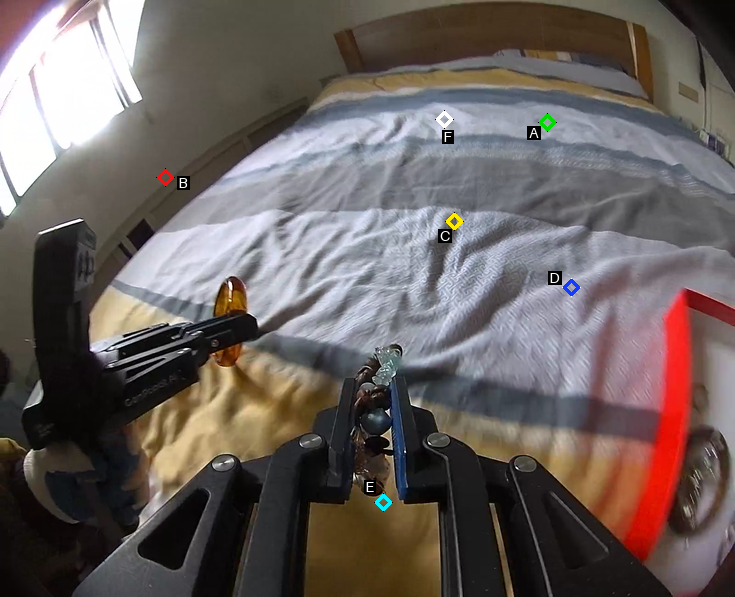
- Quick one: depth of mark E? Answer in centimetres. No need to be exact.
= 13
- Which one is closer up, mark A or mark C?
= mark C
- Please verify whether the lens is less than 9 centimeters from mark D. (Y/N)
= N
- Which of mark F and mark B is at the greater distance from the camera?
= mark B
